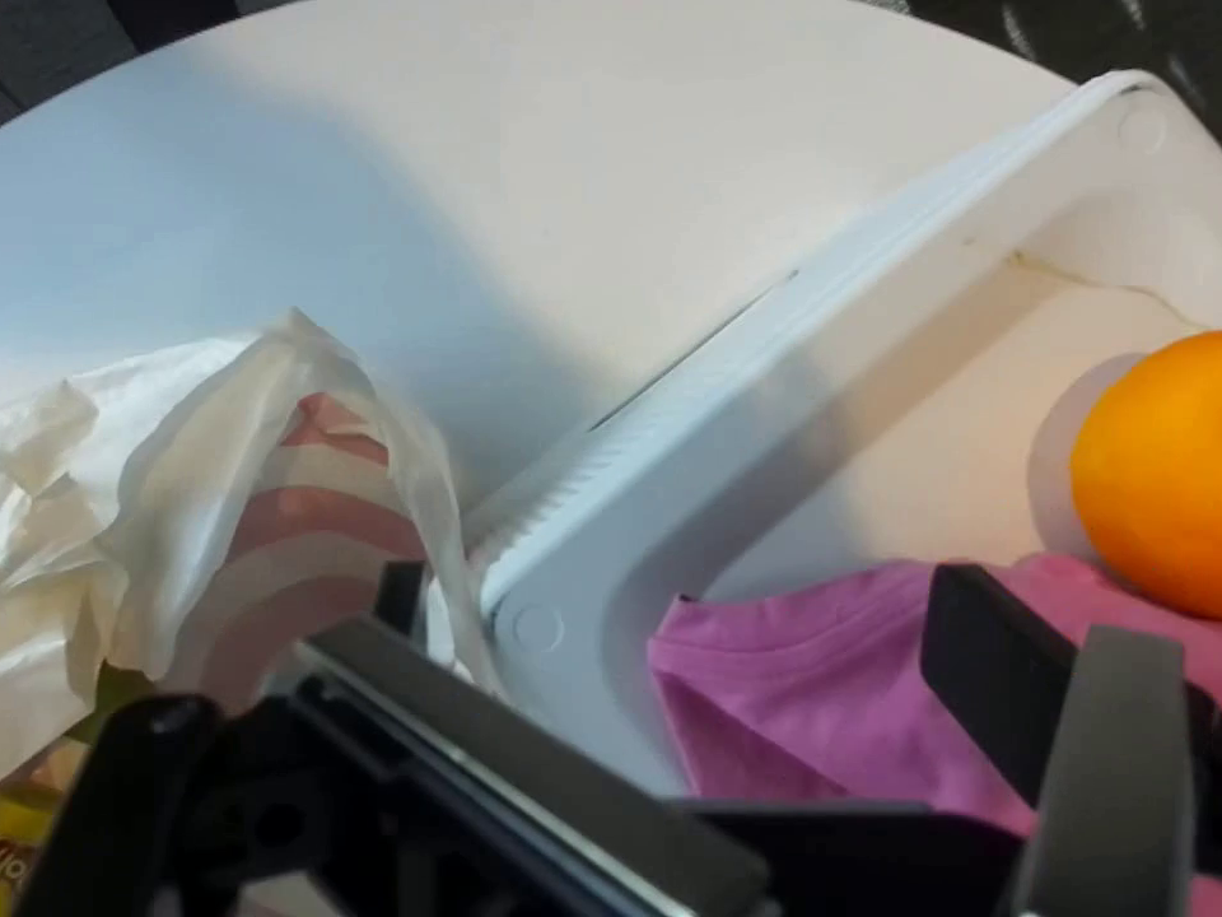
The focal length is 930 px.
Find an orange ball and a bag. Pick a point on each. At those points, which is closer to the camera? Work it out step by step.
Orange ball: pixel (1193, 462), depth ~ 23.8 cm
Bag: pixel (158, 520), depth ~ 29.4 cm
Compare the depths: 23.8 < 29.4
Closer: orange ball
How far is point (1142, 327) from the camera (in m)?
0.28
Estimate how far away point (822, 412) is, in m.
0.27
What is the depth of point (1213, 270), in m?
0.28
